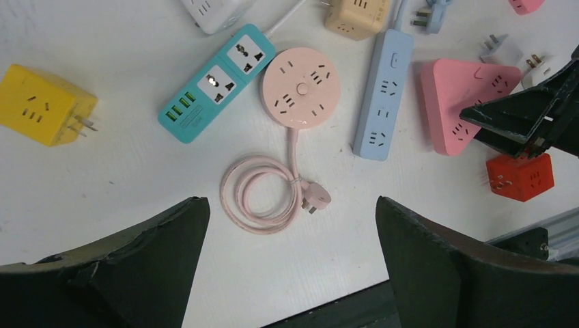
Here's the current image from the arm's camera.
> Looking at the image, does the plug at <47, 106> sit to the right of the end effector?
no
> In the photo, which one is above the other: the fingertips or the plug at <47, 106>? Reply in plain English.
In the photo, the plug at <47, 106> is above the fingertips.
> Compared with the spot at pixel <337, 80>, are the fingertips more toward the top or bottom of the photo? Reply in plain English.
The fingertips are nearer the bottom of the photo than the spot at pixel <337, 80>.
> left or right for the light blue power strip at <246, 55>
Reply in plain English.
Aligning the TCP with the light blue power strip at <246, 55> requires a shift to the left.
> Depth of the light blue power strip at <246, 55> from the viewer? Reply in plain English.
From the lens, the light blue power strip at <246, 55> is about 13.6 inches away.
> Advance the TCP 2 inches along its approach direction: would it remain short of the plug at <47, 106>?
yes
